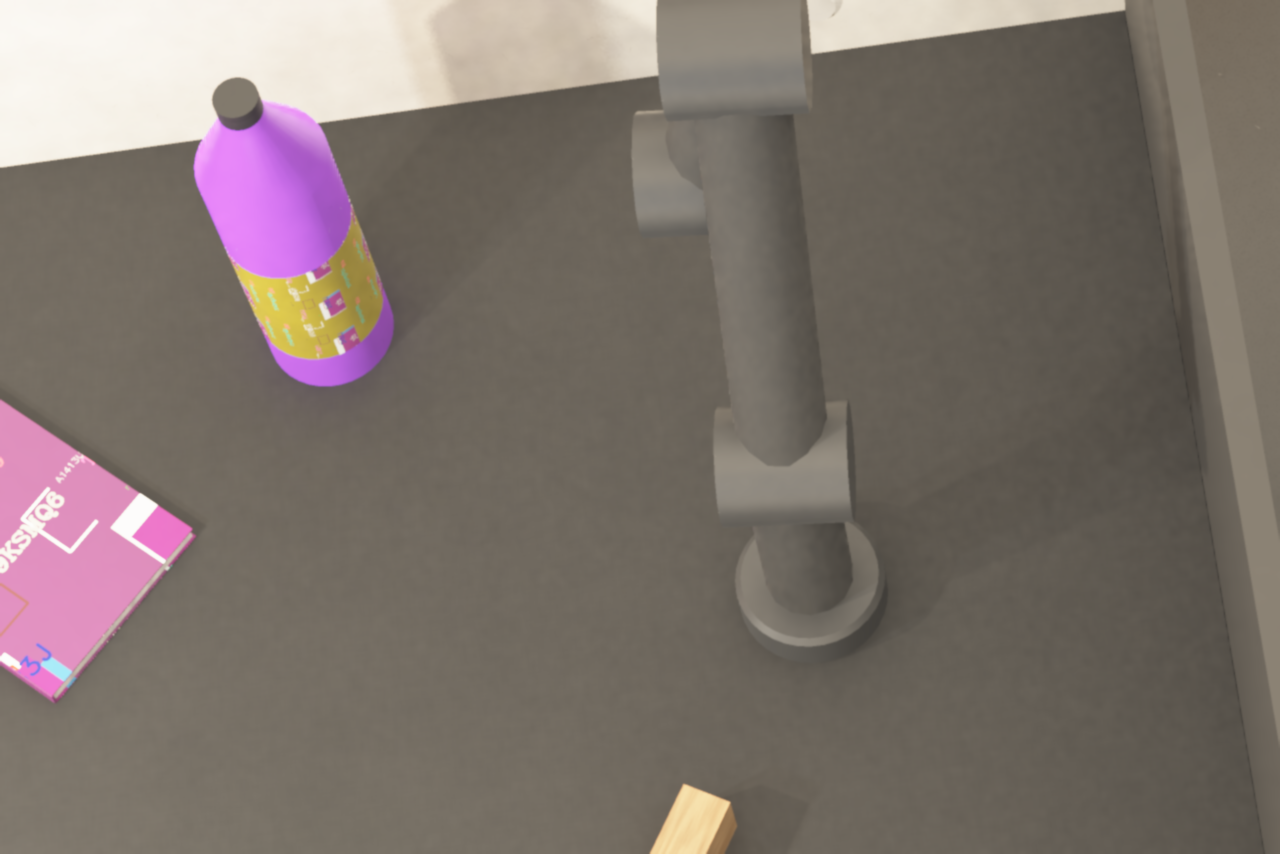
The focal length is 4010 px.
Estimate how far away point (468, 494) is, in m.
2.720
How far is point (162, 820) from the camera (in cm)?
264.1
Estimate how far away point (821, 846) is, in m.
2.574
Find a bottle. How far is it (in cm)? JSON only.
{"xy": [292, 237], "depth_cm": 259.3}
